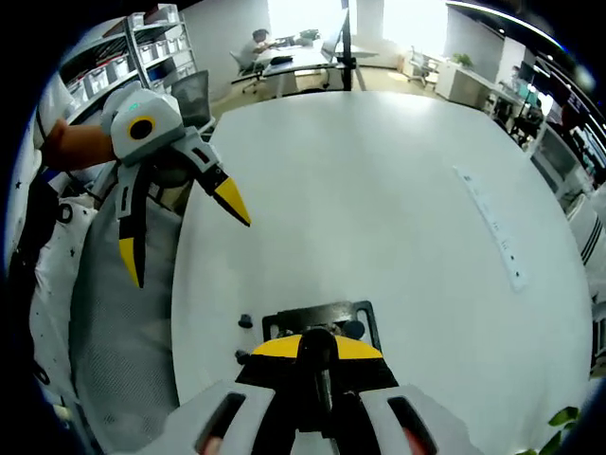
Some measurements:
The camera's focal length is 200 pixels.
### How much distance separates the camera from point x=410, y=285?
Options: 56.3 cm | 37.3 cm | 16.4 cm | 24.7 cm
24.7 cm

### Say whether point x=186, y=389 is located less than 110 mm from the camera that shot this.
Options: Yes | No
No

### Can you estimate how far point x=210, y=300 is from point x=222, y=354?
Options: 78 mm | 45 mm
78 mm

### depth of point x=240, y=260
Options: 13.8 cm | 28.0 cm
28.0 cm

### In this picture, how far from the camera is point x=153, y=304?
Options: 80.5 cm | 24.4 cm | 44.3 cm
24.4 cm

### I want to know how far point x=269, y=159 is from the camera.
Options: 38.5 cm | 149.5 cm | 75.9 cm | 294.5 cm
38.5 cm

